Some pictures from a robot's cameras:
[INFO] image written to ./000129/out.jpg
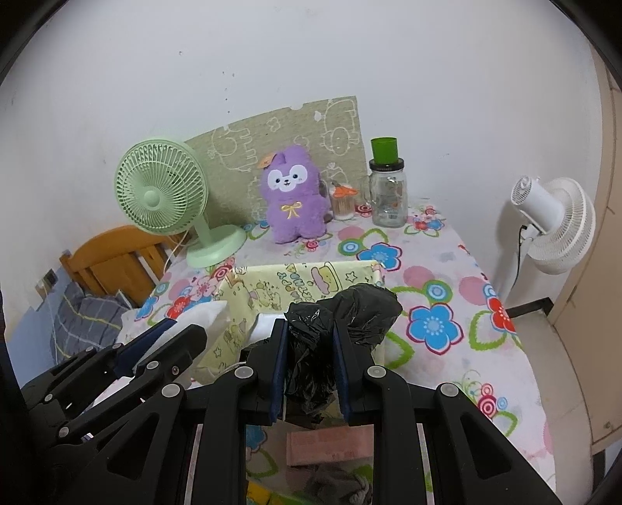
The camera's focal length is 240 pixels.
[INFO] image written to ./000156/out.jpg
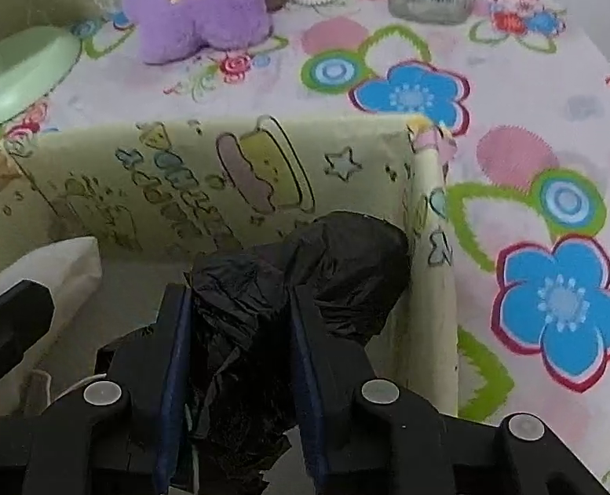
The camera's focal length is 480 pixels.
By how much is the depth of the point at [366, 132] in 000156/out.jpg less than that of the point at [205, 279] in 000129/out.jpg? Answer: 32.8 centimeters.
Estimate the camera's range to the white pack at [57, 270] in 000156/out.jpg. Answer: 14.9 centimeters.
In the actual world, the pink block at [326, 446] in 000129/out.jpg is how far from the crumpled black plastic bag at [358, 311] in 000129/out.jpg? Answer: 16.3 centimeters.
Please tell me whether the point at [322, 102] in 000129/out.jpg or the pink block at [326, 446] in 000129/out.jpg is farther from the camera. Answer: The point at [322, 102] in 000129/out.jpg.
